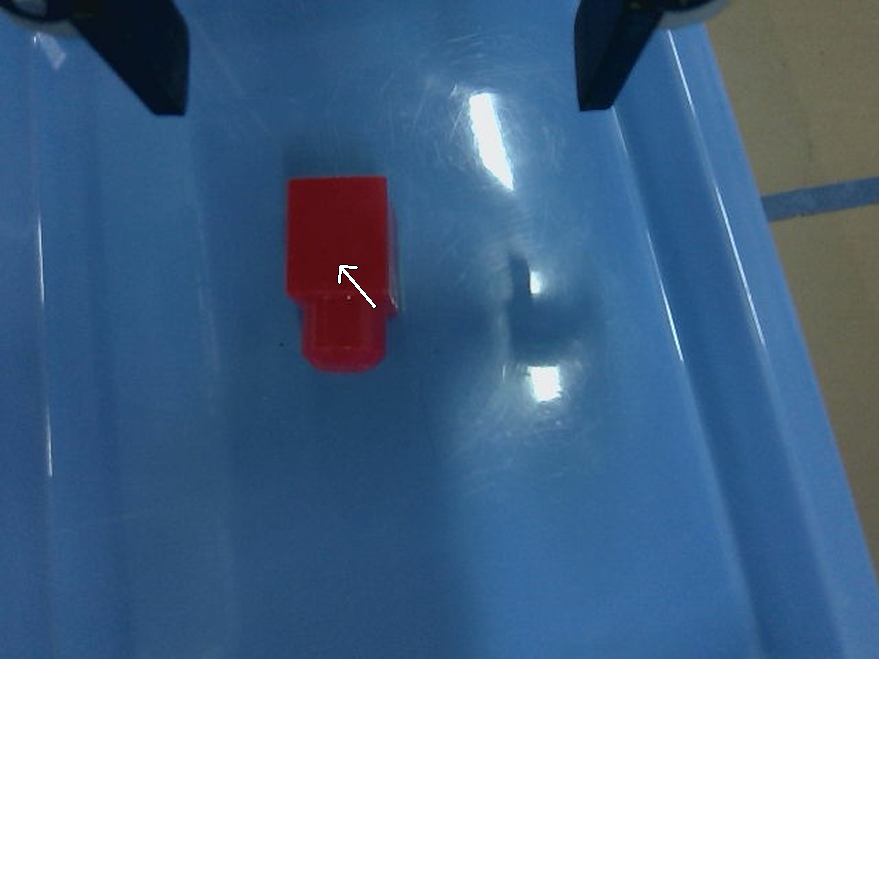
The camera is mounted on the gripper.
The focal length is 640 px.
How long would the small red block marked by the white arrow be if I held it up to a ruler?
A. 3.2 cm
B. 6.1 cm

B.

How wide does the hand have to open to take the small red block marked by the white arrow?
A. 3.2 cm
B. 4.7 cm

A.

